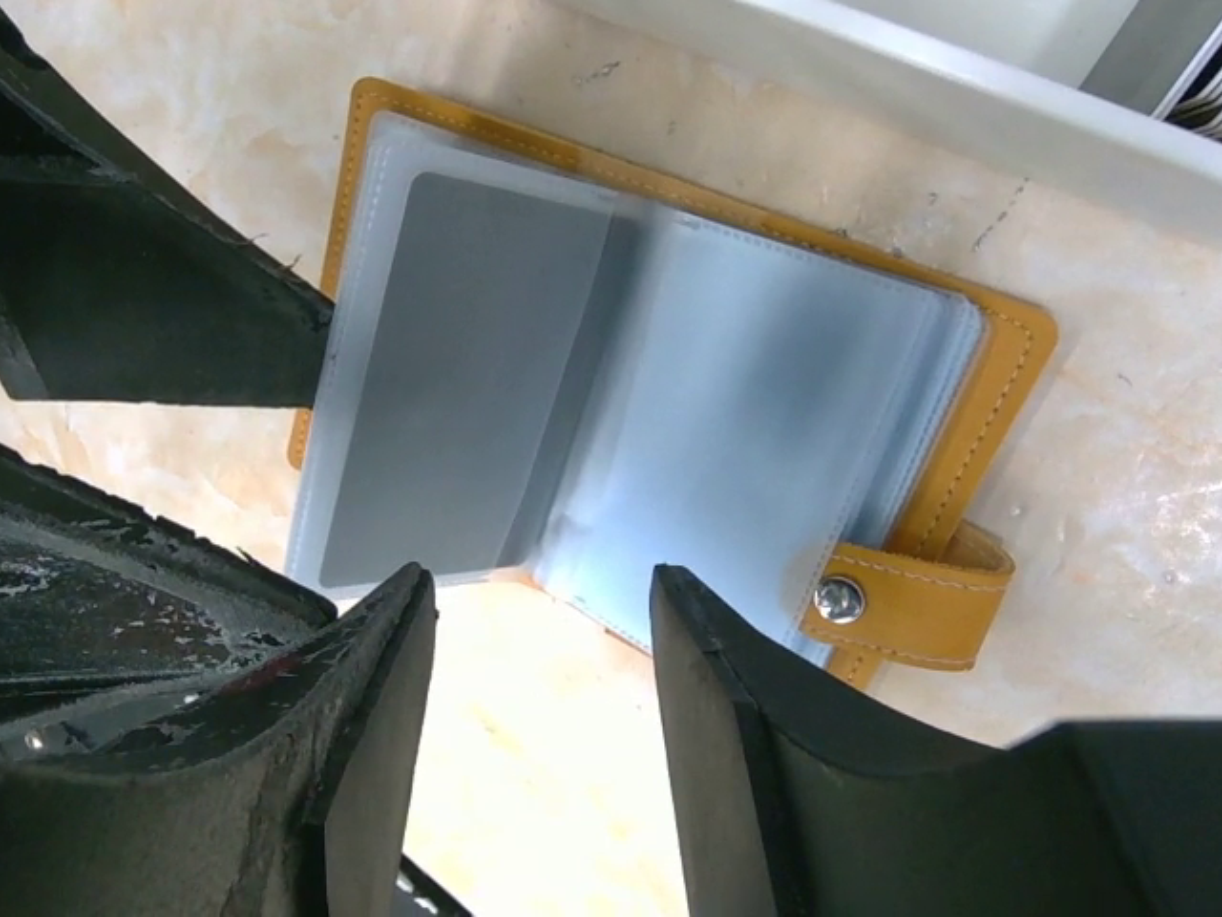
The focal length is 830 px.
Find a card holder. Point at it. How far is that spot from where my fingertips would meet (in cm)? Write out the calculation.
Where the fingertips would meet: pixel (543, 578), depth: about 14.9 cm
Card holder: pixel (640, 383), depth: about 17.8 cm
Ahead = object depth - fingertip depth = 17.8 - 14.9 = 2.9 cm
Right of the fingertips: about 2.0 cm
Down from the fingertips: about -3.8 cm
Total distance = sqrt(ahead^2 + right^2 + down^2) = sqrt(2.9^2 + 2.0^2 + (-3.8)^2) = 5.2 cm
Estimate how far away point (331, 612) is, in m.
0.117
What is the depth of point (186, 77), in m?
0.232
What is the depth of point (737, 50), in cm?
16.2
